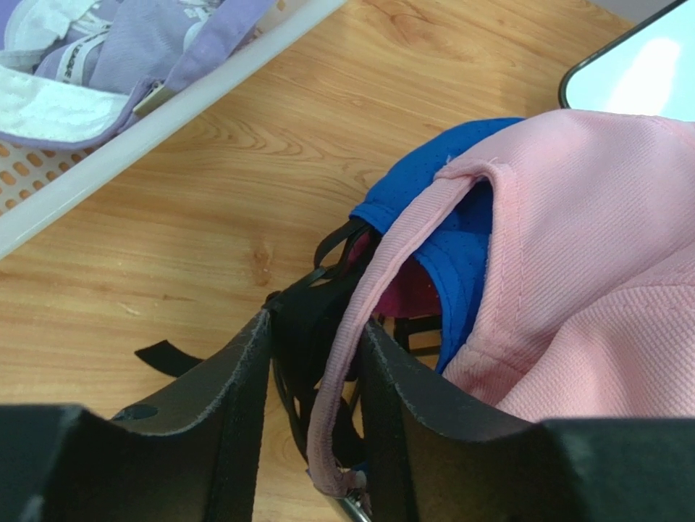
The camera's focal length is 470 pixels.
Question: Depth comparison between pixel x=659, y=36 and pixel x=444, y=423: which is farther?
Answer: Pixel x=659, y=36

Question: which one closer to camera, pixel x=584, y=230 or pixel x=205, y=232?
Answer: Pixel x=584, y=230

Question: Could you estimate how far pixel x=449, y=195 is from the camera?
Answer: 148mm

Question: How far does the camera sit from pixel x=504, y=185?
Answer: 146mm

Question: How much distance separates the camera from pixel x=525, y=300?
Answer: 145mm

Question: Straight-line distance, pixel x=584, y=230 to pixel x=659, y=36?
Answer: 397mm

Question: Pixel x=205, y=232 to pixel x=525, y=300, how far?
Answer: 232mm

